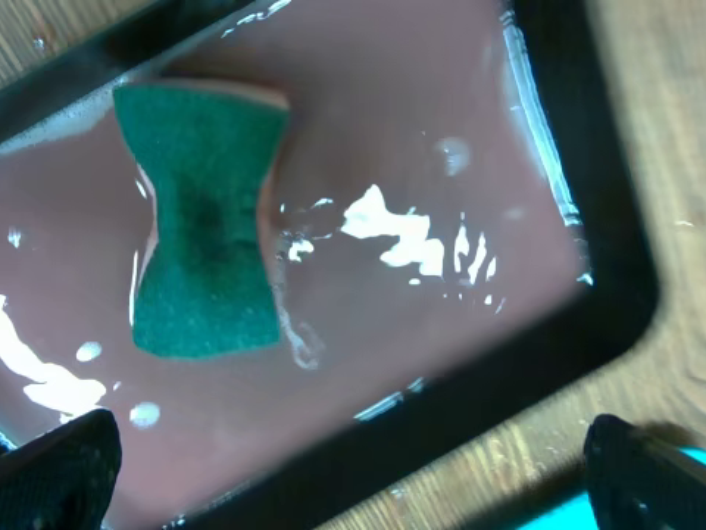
Next, the distance between the spot at pixel [324, 259] and the spot at pixel [480, 150].
Options: 8 centimetres | 16 centimetres | 4 centimetres | 2 centimetres
8 centimetres
Please tell me the depth of the spot at pixel [646, 118] as seen from the camera.
Options: 9 centimetres | 6 centimetres | 20 centimetres | 14 centimetres
20 centimetres
So how far away from us is the spot at pixel [6, 312] in this picture?
Options: 31 centimetres | 18 centimetres | 54 centimetres | 10 centimetres
18 centimetres
Figure out whether the spot at pixel [262, 81] or the spot at pixel [324, 259] is nearer the camera.
Options: the spot at pixel [324, 259] | the spot at pixel [262, 81]
the spot at pixel [262, 81]
The spot at pixel [480, 150] is how far from the camera?
Options: 10 centimetres | 19 centimetres | 35 centimetres | 66 centimetres
19 centimetres
From where the camera sits, does the spot at pixel [603, 24] lie nearer than the spot at pixel [605, 465]?
Options: Yes | No
No
dist the spot at pixel [603, 24] to the spot at pixel [6, 312]?
Options: 16 centimetres | 6 centimetres | 25 centimetres | 10 centimetres
25 centimetres
